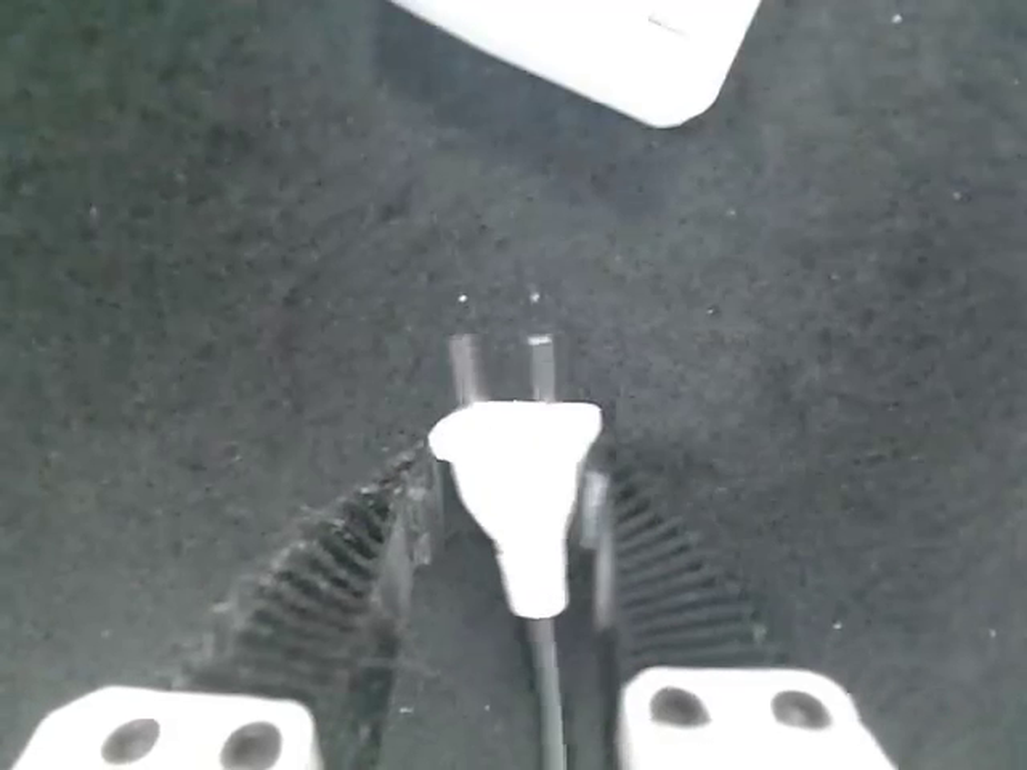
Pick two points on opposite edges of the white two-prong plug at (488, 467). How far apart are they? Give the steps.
Real size ≈ 2.4 cm
Edges: (438, 458), (578, 485)
Size in pixels = √((578 - 438)² + (485 - 458)²) = 143 px
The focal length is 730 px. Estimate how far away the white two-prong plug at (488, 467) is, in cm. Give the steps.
Depth = focal length × real size / size in pixels = 730 × 2.4 / 143 = 12.3 cm
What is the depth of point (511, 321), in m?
0.12
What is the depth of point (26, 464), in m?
0.12
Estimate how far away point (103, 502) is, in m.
0.12
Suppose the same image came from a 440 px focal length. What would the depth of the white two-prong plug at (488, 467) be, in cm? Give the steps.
Depth = focal length × real size / size in pixels = 440 × 2.4 / 143 = 7.4 cm
